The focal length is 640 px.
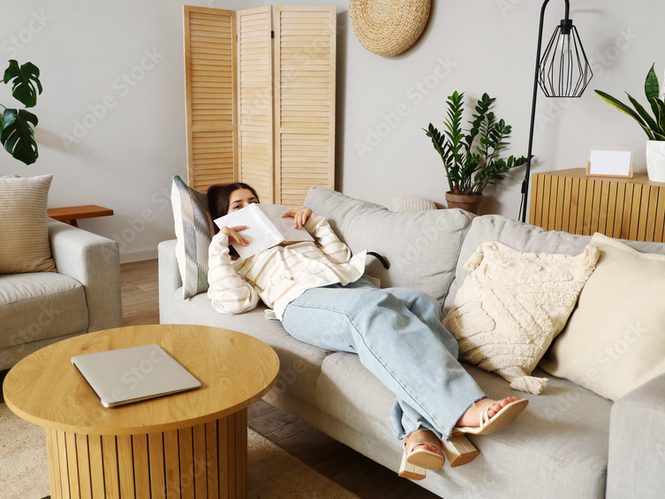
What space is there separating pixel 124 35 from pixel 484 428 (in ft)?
12.5

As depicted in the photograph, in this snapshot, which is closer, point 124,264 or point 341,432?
point 341,432

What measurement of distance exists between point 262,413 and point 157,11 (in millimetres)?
3175

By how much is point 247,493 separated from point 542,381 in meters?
0.88

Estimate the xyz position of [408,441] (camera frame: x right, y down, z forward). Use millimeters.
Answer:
(175, 441, 1463)

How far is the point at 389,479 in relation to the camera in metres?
1.89

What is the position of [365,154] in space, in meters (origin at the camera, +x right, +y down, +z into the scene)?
(0.22, -0.65, 4.32)

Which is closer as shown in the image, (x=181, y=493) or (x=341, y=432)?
(x=181, y=493)

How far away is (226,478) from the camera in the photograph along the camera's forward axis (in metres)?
1.59

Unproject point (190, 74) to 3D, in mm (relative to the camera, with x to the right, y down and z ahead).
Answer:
(-969, -1193, 4360)

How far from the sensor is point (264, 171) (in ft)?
14.6

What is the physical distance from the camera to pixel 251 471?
6.35 ft

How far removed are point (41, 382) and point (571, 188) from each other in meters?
2.18

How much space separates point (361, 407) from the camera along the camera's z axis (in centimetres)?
165

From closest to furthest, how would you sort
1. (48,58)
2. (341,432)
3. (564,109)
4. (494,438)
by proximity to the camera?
(494,438) → (341,432) → (564,109) → (48,58)

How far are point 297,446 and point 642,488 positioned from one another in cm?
114

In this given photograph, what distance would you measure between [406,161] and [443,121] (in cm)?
38

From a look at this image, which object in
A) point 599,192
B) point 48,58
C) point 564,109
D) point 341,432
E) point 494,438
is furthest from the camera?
point 48,58

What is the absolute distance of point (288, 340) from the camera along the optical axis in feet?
6.32

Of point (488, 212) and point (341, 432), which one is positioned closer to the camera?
point (341, 432)

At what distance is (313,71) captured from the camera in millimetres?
4262

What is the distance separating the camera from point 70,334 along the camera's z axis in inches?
99.5

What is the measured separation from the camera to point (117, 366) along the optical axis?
162 cm
